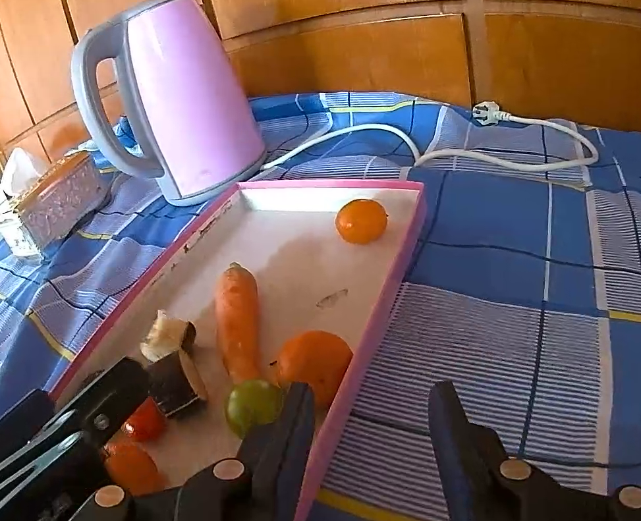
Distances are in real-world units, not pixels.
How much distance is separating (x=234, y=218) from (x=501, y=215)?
242mm

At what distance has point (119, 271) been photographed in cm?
37.7

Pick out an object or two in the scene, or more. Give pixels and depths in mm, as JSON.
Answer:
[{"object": "carrot", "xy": [238, 325], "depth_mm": 237}]

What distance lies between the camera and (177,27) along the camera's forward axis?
1.162ft

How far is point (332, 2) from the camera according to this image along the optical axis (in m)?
0.46

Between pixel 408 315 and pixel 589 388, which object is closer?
pixel 589 388

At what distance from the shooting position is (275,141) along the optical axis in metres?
0.53

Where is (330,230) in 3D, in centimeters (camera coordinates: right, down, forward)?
(0.8, -2.5, 33.2)

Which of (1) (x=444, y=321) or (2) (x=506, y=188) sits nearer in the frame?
(1) (x=444, y=321)

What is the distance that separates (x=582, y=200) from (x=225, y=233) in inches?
12.73

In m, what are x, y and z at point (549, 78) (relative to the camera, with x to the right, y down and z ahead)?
(0.271, -0.230, 0.402)

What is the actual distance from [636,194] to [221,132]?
424 mm

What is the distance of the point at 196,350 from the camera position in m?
0.26

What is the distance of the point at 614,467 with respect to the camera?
13.3 centimetres

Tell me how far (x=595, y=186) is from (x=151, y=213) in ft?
1.62

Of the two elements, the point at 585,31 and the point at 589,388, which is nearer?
the point at 589,388

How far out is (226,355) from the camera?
227 millimetres

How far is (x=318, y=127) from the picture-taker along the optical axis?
1.749 feet
